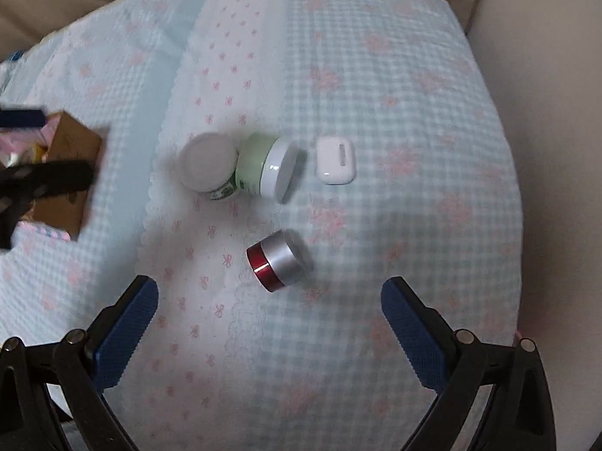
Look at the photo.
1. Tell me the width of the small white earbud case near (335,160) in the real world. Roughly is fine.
Roughly 4 cm.
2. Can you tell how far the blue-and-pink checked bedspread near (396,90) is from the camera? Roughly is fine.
Roughly 31 cm.
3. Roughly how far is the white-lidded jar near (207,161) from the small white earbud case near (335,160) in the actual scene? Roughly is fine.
Roughly 14 cm.
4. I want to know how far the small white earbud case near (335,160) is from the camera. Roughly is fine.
Roughly 29 cm.
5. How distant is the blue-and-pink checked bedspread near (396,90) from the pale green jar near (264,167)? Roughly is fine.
Roughly 23 cm.
